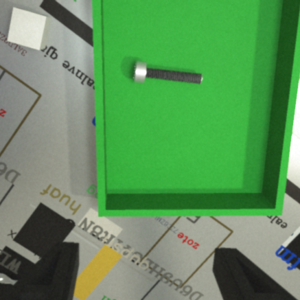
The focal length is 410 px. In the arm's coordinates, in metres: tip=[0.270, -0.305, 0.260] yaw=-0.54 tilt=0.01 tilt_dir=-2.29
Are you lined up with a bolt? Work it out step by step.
Bolt: at (163, 74)
Spot straight below the gripper: (129, 91)
Offset right in the picture ~ 0.029 m
Offset up in the picture ~ 0.017 m
Picture right, in the arm's axes = (cos(yaw), sin(yaw)) = (cos(-0.54), sin(-0.54)) = (0.858, -0.514)
Picture up, in the arm's axes = (-sin(yaw), cos(yaw)) = (0.514, 0.858)
Move = offset right * picture right + offset up * picture up = 0.029 * (0.858, -0.514) + 0.017 * (0.514, 0.858) = (0.034, 0.000) m
Goal = tip + move = (0.270, -0.305) + (0.034, 0.000) = (0.304, -0.305) m
Distance to move = sqrt(0.034**2 + 0.000**2) = 0.034 m
Lined up (within 0.02 m)? 0.034 >= 0.02, so no
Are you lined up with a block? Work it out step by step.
Block: at (29, 29)
Spot straight below the gripper: (129, 91)
Offset right in the picture ~ -0.086 m
Offset up in the picture ~ 0.051 m
Picture right, in the arm's axes = (cos(yaw), sin(yaw)) = (cos(-0.54), sin(-0.54)) = (0.858, -0.514)
Picture up, in the arm's axes = (-sin(yaw), cos(yaw)) = (0.514, 0.858)
Move = offset right * picture right + offset up * picture up = -0.086 * (0.858, -0.514) + 0.051 * (0.514, 0.858) = (-0.048, 0.088) m
Goal = tip + move = (0.270, -0.305) + (-0.048, 0.088) = (0.222, -0.217) m
Distance to move = sqrt((-0.048)**2 + 0.088**2) = 0.100 m
Lined up (within 0.02 m)? 0.100 >= 0.02, so no
